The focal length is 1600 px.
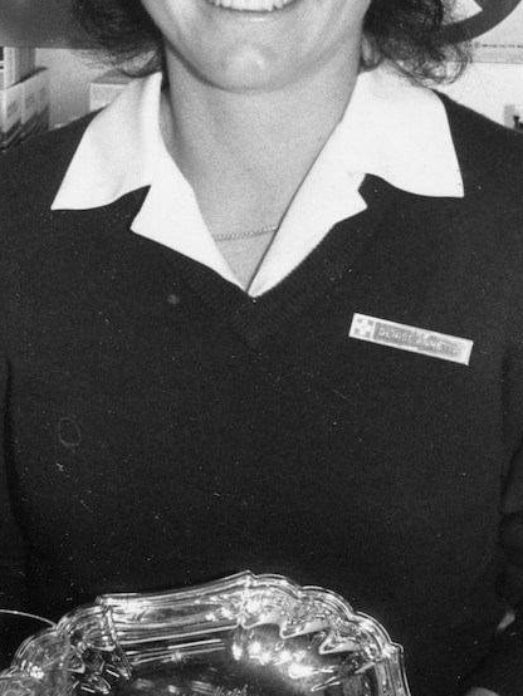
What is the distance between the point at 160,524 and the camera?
1467 millimetres

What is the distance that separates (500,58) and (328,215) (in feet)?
3.45

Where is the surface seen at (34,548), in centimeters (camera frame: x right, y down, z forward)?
(-22, 19, 155)

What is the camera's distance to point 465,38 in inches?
82.6

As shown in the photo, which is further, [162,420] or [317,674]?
[162,420]

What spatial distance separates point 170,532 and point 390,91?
47cm

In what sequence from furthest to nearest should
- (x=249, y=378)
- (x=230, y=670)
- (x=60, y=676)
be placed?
(x=249, y=378), (x=230, y=670), (x=60, y=676)

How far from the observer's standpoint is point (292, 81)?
4.60 feet

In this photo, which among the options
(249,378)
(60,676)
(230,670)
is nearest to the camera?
(60,676)

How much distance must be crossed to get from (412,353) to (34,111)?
138 cm

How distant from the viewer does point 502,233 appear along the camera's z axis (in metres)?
1.45

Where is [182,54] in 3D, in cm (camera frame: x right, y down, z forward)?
(-7, -26, 140)

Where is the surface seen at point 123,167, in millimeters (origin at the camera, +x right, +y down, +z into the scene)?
(-130, -171, 1507)

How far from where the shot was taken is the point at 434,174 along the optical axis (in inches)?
58.1

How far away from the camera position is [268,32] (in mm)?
1329

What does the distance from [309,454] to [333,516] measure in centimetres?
6

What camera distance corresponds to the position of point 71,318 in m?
1.48

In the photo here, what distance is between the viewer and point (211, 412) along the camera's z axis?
144cm

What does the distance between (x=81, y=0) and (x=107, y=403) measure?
48cm

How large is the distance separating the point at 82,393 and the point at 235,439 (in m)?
0.15

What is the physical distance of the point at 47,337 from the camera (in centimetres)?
148

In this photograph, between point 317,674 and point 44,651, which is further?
point 317,674

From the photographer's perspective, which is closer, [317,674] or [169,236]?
[317,674]
